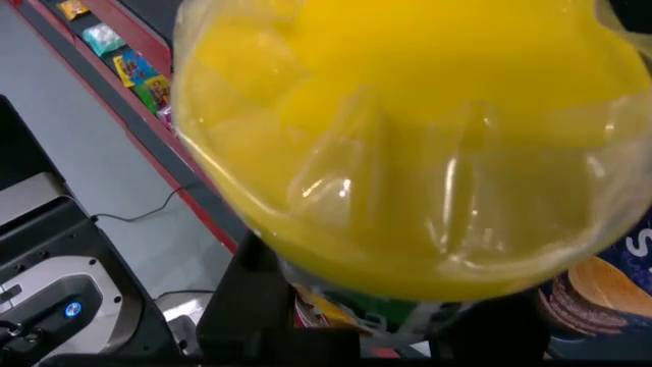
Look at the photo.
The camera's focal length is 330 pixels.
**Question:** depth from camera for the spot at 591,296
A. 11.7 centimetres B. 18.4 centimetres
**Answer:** B. 18.4 centimetres

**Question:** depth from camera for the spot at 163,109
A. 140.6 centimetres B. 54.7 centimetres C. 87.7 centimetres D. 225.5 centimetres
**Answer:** C. 87.7 centimetres

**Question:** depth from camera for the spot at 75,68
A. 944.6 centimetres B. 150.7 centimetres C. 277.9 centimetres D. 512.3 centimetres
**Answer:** B. 150.7 centimetres

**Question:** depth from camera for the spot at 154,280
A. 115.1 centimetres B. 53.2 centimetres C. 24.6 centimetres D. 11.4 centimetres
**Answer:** A. 115.1 centimetres

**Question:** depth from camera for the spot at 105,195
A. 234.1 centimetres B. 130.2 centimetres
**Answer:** B. 130.2 centimetres

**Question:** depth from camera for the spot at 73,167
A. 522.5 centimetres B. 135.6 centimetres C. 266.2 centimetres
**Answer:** B. 135.6 centimetres

